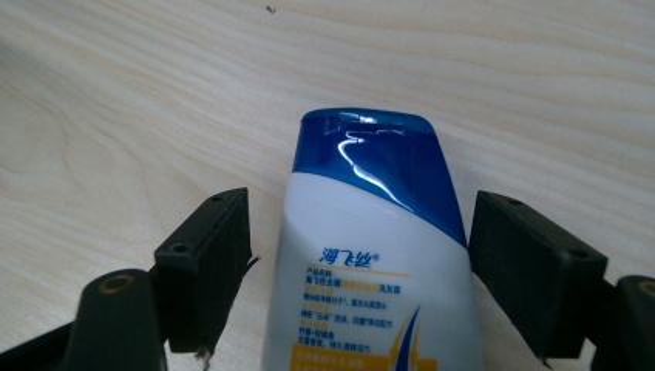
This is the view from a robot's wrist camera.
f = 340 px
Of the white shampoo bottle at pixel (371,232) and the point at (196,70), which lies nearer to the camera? white shampoo bottle at pixel (371,232)
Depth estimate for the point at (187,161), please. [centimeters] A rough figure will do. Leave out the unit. 13
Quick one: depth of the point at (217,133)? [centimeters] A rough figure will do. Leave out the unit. 13
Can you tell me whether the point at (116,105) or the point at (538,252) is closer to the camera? point at (538,252)
